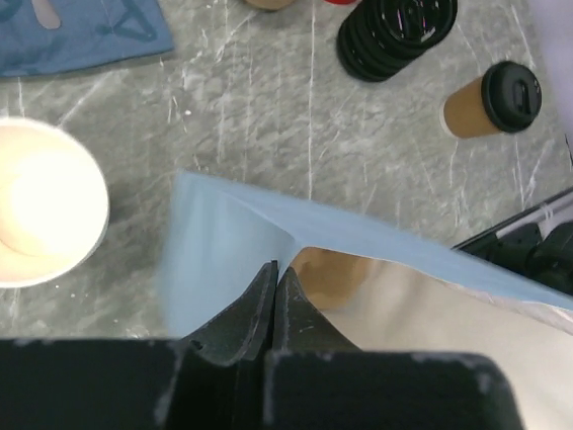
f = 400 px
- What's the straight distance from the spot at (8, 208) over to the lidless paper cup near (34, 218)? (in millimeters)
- 17 mm.
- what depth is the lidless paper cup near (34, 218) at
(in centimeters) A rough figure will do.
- 28 cm.
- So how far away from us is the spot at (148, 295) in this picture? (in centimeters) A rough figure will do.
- 39 cm.
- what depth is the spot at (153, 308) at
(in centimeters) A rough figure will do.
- 39 cm.
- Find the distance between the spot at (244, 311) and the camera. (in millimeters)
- 96 mm.
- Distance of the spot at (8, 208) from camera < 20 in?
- Yes.
